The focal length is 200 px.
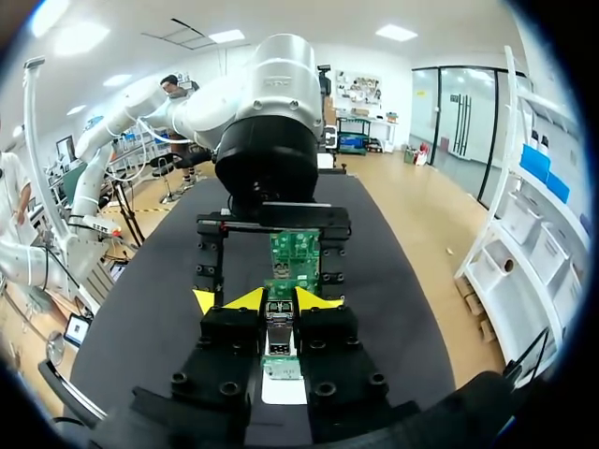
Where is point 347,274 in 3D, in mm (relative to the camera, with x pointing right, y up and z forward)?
(117, -109, 362)

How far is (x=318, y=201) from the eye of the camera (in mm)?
601

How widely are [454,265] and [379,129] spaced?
11.383 ft

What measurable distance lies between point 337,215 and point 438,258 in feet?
5.486

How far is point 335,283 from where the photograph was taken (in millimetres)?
155

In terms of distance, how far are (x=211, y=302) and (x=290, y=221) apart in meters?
0.097

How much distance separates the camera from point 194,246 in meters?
0.445

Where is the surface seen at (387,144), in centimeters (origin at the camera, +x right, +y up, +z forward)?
(221.1, 163.0, 373.8)

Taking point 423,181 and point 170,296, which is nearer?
point 170,296

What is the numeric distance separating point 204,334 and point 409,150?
4180 mm

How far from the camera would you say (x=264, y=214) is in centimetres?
15.9

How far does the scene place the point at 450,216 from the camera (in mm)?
1723

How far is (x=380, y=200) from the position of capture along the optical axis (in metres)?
2.059

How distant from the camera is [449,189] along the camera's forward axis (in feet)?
7.565

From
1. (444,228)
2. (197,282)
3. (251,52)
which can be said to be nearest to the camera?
(197,282)

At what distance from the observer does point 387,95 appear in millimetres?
3248

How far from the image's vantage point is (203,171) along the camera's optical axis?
2.951 m

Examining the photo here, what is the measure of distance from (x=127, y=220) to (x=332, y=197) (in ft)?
5.446

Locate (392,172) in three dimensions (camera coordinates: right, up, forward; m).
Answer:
(1.666, 0.728, 2.764)

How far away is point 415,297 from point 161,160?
8.797ft

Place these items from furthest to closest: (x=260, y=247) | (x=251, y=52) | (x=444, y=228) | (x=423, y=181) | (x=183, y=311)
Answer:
(x=251, y=52) > (x=423, y=181) > (x=444, y=228) > (x=260, y=247) > (x=183, y=311)

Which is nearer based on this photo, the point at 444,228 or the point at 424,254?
the point at 424,254

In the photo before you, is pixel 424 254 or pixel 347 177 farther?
pixel 424 254
